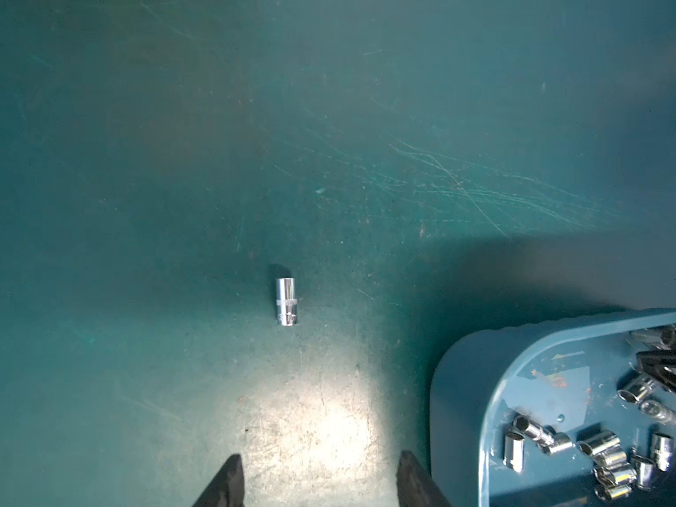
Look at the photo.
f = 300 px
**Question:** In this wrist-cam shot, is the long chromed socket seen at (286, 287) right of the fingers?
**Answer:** No.

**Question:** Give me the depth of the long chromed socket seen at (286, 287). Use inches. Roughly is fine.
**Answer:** 7 inches.

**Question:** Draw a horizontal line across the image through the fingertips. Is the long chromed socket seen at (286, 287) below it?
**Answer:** No.

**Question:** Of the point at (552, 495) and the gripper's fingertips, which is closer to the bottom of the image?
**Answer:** The point at (552, 495).

